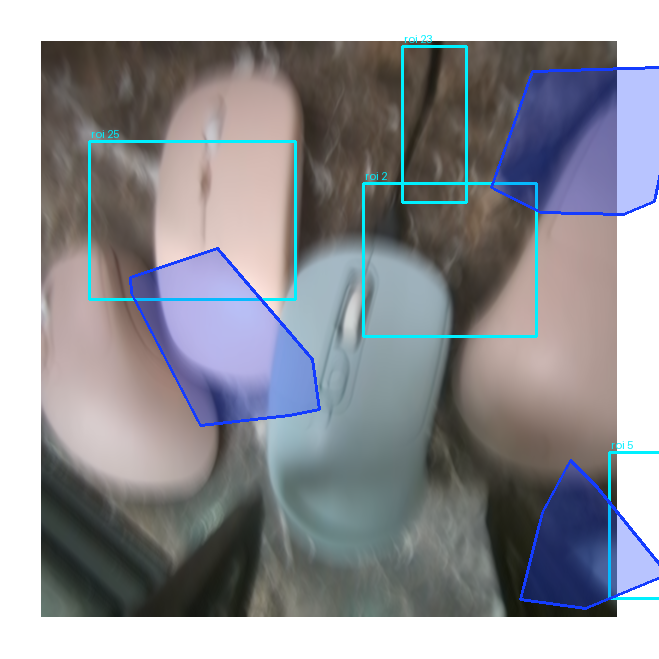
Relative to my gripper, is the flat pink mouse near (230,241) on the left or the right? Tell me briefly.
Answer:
Left!
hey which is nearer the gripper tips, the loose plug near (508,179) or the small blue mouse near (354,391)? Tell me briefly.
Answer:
Nearer: the small blue mouse
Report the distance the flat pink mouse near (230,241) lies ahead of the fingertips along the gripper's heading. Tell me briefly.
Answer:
2 inches more.
